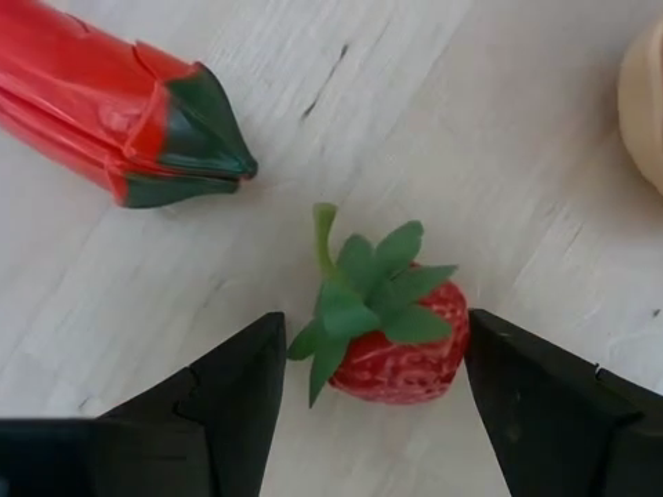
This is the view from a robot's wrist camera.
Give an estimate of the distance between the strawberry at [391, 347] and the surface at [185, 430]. 1.6 inches
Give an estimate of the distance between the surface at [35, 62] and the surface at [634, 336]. 5.7 inches
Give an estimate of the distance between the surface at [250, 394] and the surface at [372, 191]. 2.2 inches
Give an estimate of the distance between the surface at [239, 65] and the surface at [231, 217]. 1.4 inches
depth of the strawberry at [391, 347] 3.3 inches
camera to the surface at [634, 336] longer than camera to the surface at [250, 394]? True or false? true
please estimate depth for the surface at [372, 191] 4.2 inches
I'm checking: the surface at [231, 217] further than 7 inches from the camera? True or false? false
